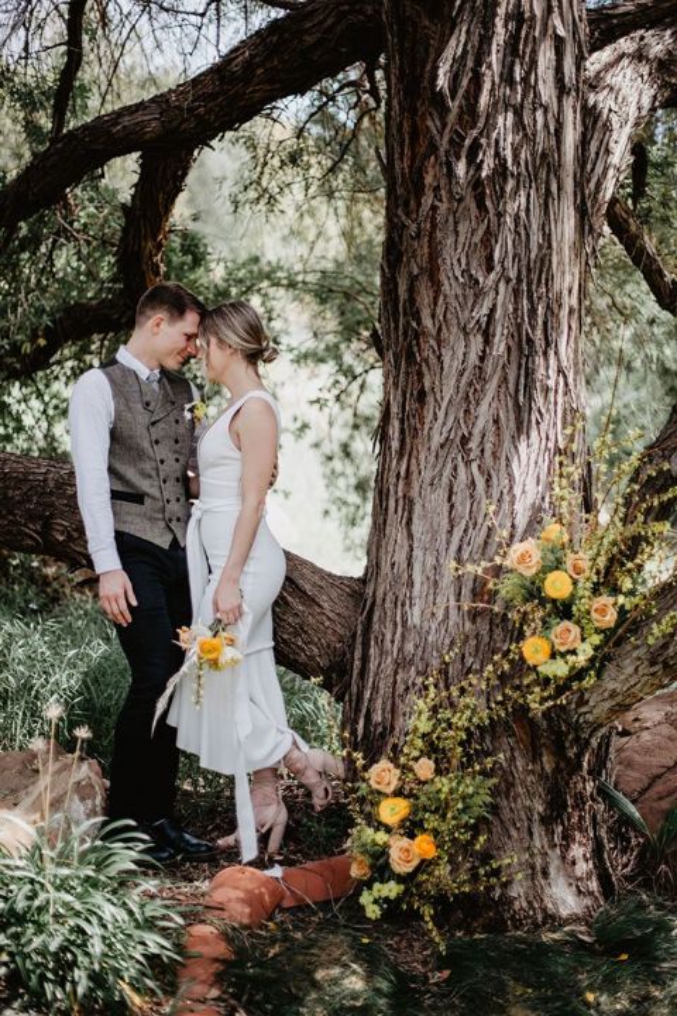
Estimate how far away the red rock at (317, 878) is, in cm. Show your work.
Endpoints: (282, 897), (354, 880)
Real size ≈ 24.6 cm
Size in the image = √((354 - 282)² + (897 - 880)²) = 74 px
Focal length ≈ 1170 px
Distance from the camera = focal length × real size / size in the image = 1170 × 24.6 / 74 = 388.9 cm
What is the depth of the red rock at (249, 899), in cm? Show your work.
Endpoints: (205, 896), (284, 896)
Real size ≈ 24.6 cm
Size in the image = 284 - 205 = 79 px
Distance from the camera = focal length × real size / size in the image = 1170 × 24.6 / 79 = 364.3 cm
